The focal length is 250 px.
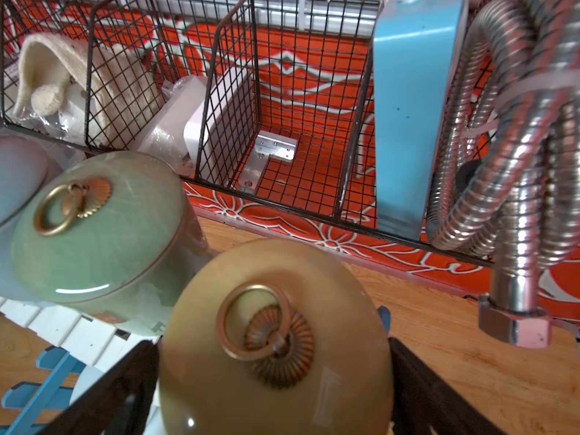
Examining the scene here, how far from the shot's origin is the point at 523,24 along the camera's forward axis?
9.9cm

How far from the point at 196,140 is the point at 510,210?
201 millimetres

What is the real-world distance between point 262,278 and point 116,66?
27.8 cm

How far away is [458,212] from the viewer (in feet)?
0.392

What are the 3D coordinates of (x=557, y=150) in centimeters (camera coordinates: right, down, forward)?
(9.6, -2.3, 9.8)

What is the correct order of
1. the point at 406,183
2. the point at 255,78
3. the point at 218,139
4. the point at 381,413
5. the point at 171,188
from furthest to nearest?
1. the point at 255,78
2. the point at 218,139
3. the point at 406,183
4. the point at 171,188
5. the point at 381,413

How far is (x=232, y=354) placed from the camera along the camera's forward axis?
0.228 feet

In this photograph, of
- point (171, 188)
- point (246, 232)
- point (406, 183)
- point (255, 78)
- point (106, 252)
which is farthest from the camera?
point (246, 232)

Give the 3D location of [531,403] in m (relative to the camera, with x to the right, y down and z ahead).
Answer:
(0.351, 0.254, 0.399)

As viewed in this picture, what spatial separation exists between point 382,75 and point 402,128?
2.9cm

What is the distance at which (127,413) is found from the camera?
0.245 ft

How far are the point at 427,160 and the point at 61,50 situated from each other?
289 millimetres

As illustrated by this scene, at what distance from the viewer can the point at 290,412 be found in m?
0.067

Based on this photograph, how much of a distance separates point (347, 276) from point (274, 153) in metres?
0.202

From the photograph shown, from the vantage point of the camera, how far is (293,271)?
0.282ft

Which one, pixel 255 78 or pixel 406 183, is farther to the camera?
pixel 255 78

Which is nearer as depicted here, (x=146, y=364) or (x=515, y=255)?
(x=146, y=364)

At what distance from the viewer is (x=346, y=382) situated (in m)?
0.072

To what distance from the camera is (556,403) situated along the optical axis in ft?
1.319

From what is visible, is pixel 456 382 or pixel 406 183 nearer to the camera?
pixel 406 183

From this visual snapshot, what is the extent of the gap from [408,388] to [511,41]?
123 mm

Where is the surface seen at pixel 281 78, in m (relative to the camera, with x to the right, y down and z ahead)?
(-0.012, -0.155, 0.291)

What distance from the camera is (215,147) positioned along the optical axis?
205 mm
